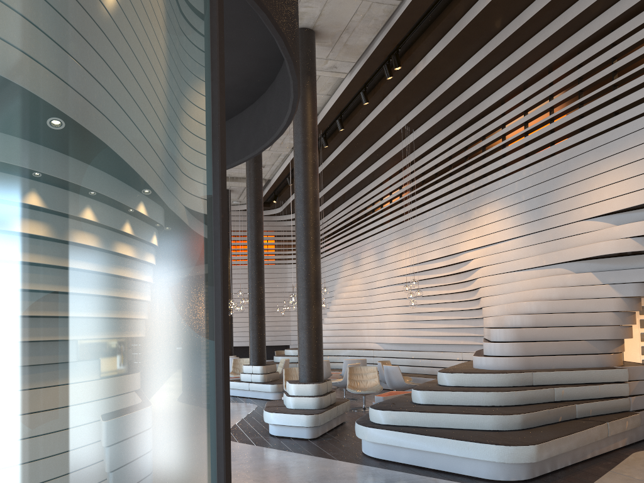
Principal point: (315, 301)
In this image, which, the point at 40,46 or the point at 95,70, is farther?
the point at 95,70

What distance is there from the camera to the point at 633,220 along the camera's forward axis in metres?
6.93

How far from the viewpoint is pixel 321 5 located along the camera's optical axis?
7.77 meters

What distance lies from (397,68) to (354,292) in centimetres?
744

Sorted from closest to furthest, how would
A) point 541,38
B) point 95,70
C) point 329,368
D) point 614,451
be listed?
point 95,70 → point 614,451 → point 541,38 → point 329,368

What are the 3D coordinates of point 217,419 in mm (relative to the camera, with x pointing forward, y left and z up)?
(1323, 234, -282)

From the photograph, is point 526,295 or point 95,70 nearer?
point 95,70

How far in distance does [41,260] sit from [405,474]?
16.8ft

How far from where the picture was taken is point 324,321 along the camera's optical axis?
16393 millimetres

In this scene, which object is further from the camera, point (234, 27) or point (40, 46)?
point (234, 27)

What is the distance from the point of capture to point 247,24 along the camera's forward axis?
7.34 ft

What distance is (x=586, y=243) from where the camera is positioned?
24.6 feet

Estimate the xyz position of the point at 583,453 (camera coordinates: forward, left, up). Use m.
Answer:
(5.94, -2.87, -1.63)

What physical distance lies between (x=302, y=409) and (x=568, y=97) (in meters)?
5.83

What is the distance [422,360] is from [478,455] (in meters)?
7.57

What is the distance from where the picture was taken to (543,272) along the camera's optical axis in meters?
8.27

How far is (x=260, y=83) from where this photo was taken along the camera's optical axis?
2777mm

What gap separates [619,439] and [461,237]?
4.96 metres

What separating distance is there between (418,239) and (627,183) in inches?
221

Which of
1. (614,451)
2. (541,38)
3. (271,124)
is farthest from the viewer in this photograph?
(541,38)

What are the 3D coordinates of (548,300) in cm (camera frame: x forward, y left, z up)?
(769, -323, 2)

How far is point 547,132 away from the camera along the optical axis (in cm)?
826

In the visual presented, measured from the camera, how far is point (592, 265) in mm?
7479
